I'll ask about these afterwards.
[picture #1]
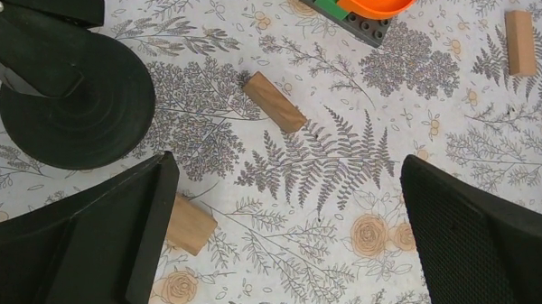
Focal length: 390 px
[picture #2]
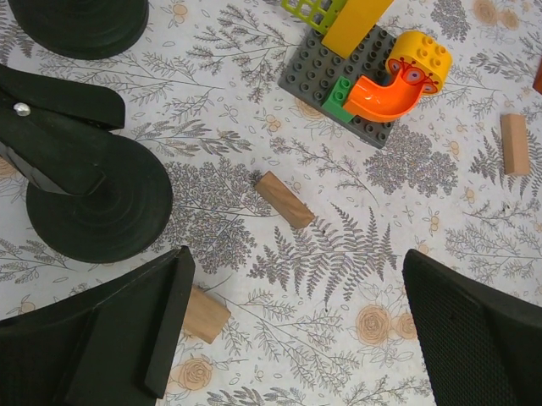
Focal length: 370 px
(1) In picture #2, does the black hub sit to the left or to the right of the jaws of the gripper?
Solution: left
